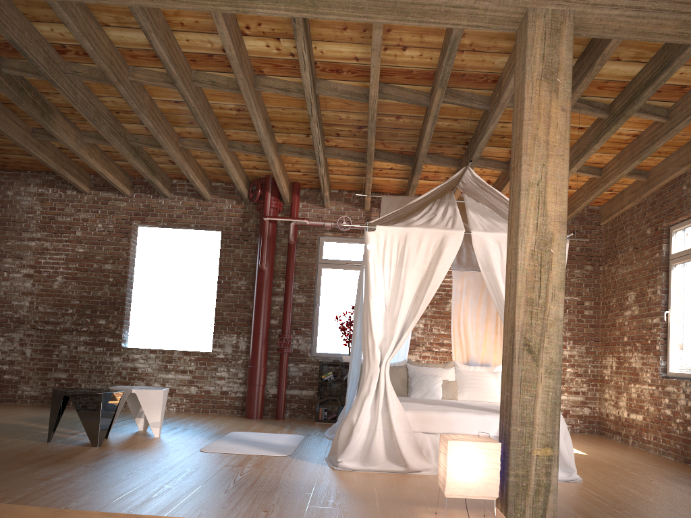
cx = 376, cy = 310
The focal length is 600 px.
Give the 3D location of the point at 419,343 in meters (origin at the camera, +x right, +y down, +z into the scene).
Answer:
(0.65, 0.48, 8.67)

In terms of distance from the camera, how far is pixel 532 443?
11.2ft

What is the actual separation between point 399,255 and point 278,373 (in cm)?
397

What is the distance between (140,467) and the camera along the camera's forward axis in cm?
460

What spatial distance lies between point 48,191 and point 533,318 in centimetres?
791

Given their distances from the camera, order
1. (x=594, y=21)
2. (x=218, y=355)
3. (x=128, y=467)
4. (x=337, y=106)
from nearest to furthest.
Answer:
(x=594, y=21)
(x=128, y=467)
(x=337, y=106)
(x=218, y=355)

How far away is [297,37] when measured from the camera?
14.8 feet

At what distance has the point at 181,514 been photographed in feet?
11.0

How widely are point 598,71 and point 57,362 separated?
7802 mm

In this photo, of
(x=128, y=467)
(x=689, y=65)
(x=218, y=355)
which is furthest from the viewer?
(x=218, y=355)

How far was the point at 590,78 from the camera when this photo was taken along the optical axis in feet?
16.0

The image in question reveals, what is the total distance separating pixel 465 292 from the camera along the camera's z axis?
7.45 metres

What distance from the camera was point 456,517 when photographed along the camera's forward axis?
3627 millimetres

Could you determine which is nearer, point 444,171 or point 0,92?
point 0,92

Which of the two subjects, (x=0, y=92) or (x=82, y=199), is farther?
(x=82, y=199)

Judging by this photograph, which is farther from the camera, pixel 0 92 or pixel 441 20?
pixel 0 92

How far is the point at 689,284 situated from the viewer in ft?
21.7

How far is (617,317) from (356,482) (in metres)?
5.26

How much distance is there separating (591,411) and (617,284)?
1.88 meters

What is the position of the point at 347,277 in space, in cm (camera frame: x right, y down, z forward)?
(-42, -49, 880)

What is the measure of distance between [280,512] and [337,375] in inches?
200

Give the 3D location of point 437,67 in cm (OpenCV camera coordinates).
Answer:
(54, -214, 524)

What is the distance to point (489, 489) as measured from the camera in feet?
11.2
